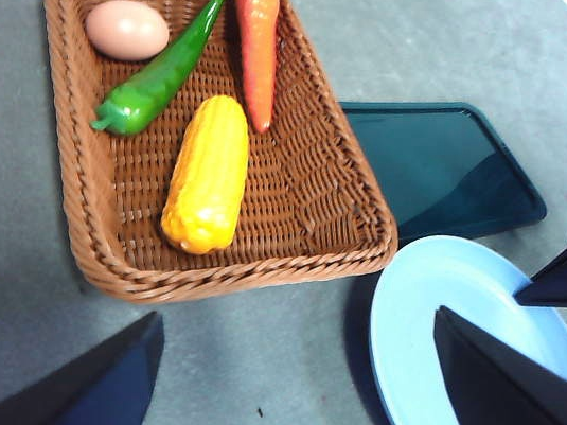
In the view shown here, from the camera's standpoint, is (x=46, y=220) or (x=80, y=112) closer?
(x=80, y=112)

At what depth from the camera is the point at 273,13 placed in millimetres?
409

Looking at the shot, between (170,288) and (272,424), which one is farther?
(272,424)

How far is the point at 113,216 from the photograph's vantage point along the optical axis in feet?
0.98

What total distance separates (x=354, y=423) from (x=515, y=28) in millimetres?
743

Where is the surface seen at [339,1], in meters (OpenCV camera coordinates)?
(0.072, -0.269, 0.611)

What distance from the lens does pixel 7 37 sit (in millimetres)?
375

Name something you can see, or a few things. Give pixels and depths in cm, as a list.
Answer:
- corn (209, 174): 29.7 cm
- carrot (258, 40): 39.9 cm
- basket (91, 206): 25.0 cm

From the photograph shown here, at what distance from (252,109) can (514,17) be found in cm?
65.9

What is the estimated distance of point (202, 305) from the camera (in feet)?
1.03

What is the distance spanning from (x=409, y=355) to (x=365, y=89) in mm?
296

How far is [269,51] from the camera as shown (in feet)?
1.33

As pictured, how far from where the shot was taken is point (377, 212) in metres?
0.32

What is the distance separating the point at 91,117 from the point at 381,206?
0.20m

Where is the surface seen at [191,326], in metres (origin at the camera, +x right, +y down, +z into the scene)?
(-0.057, 0.071, 0.303)

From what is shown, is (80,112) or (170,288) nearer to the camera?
(170,288)

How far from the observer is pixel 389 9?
0.65m

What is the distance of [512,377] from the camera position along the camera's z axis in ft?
0.28
